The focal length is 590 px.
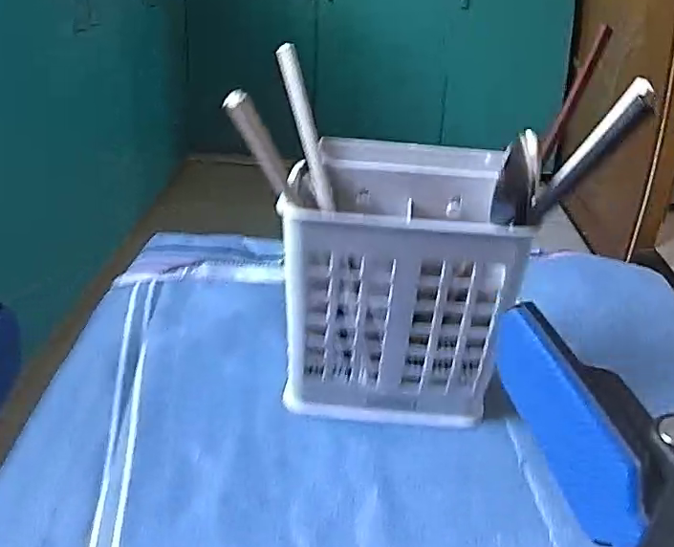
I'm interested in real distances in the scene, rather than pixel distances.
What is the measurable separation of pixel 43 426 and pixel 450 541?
0.268 m

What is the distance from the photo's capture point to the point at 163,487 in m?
0.333

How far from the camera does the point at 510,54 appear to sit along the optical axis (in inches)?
69.66

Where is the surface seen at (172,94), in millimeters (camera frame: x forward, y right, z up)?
(1697, -505, 545)

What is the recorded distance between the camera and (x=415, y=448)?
382 millimetres

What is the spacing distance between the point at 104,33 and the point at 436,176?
1.058 metres

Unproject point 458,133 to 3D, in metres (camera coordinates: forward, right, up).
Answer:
(1.925, 0.417, 0.459)

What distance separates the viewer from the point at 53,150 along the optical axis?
99.3cm

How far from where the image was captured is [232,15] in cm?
171.8

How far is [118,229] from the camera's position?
54.74 inches

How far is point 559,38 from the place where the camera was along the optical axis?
1737 mm

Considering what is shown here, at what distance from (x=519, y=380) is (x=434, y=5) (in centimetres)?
181.0

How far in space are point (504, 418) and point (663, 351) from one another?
174 millimetres

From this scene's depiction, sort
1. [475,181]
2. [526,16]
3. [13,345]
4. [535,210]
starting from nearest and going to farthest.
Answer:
[13,345] → [535,210] → [475,181] → [526,16]

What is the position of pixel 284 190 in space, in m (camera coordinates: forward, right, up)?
(0.312, -0.028, 0.044)

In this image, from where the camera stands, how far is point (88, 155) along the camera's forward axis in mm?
1149

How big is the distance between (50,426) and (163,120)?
56.33 inches

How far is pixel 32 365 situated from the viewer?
101.1 centimetres

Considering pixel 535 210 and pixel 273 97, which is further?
pixel 273 97

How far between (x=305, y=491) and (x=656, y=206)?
1.468 metres

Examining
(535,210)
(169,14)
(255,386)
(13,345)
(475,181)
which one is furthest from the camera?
(169,14)

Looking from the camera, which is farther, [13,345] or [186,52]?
[186,52]

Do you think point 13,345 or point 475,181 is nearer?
point 13,345
